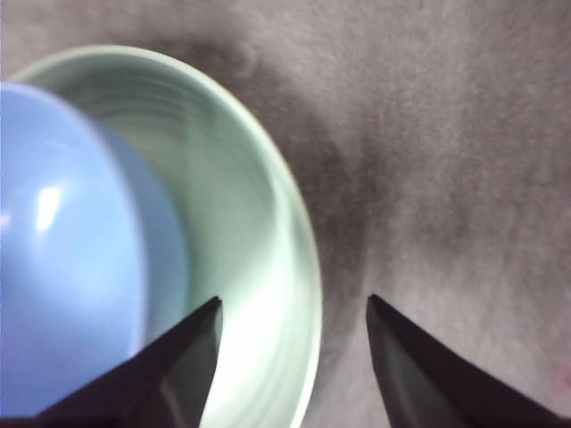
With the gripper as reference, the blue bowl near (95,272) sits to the left.
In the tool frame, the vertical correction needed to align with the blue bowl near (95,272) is 2.7 cm down.
